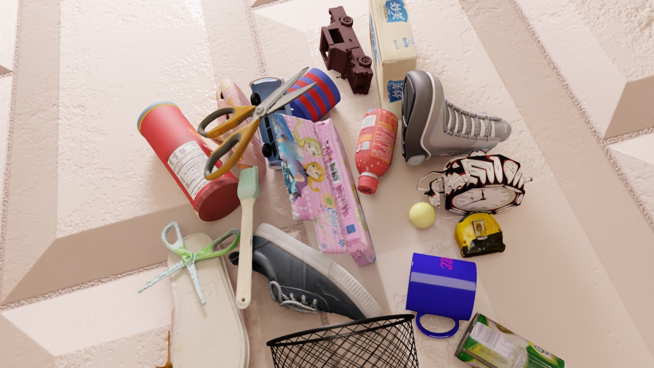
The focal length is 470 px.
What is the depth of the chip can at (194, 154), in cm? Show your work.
Edges: (152, 104), (229, 214)
Physical span parallel to the image plane ≈ 22.2 cm
Span in pixels = √((229 - 152)² + (214 - 104)²) = 134 px
Distance from the camera = focal length · physical span / span in pixels = 470 · 22.2 / 134 = 77.9 cm
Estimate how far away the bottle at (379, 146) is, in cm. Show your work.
Edges: (382, 108), (366, 194)
Physical span parallel to the image plane ≈ 14.0 cm
Span in pixels = √((382 - 366)² + (194 - 108)²) = 87 px
Distance from the camera = focal length · physical span / span in pixels = 470 · 14.0 / 87 = 75.6 cm
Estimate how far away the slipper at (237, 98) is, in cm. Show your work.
Edges: (219, 83), (239, 176)
Physical span parallel to the image plane ≈ 16.1 cm
Span in pixels = √((239 - 219)² + (176 - 83)²) = 95 px
Distance from the camera = focal length · physical span / span in pixels = 470 · 16.1 / 95 = 79.7 cm
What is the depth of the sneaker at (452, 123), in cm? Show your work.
Edges: (401, 127), (511, 127)
Physical span parallel to the image plane ≈ 15.3 cm
Span in pixels = 511 - 401 = 110 px
Distance from the camera = focal length · physical span / span in pixels = 470 · 15.3 / 110 = 65.4 cm
